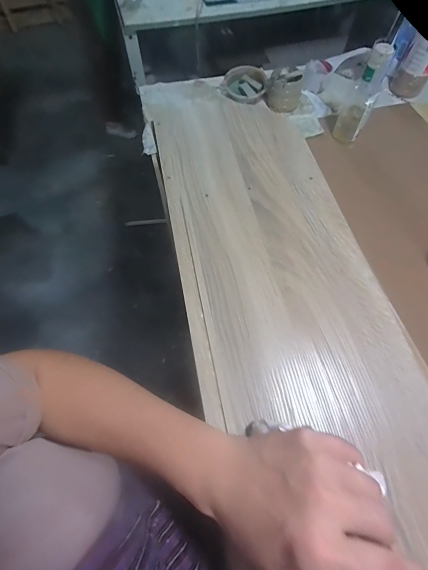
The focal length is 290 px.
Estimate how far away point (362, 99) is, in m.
0.661
